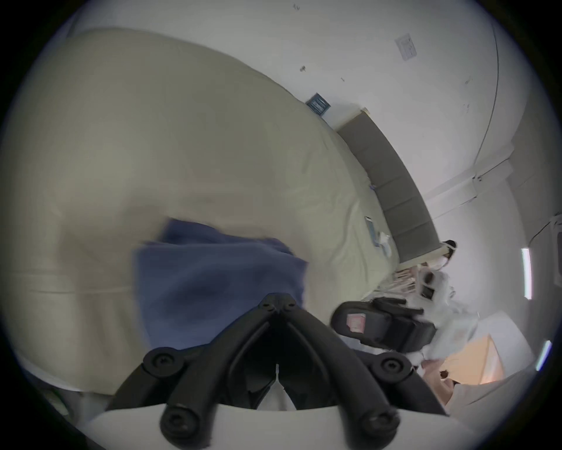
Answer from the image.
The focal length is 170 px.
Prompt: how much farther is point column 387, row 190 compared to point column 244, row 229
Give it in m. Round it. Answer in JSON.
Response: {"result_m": 0.66}

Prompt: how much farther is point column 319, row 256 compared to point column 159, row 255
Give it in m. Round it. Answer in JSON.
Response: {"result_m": 0.21}

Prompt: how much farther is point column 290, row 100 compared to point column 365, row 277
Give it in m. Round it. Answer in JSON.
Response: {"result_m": 0.24}

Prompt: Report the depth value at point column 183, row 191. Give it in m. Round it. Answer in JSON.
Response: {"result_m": 0.19}

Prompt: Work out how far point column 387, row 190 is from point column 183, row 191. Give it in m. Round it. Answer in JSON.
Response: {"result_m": 1.07}

